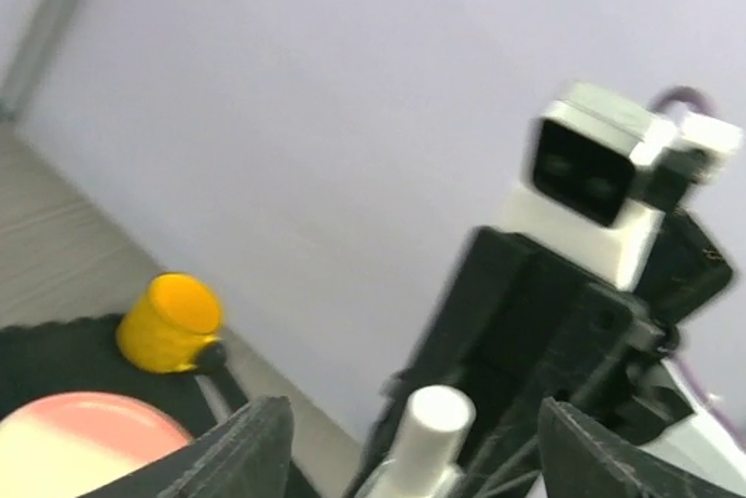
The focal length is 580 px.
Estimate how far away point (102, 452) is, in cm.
55.4
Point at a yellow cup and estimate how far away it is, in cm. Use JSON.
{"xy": [169, 321], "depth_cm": 61.2}
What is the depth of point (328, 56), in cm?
67.5
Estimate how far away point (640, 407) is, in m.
0.315
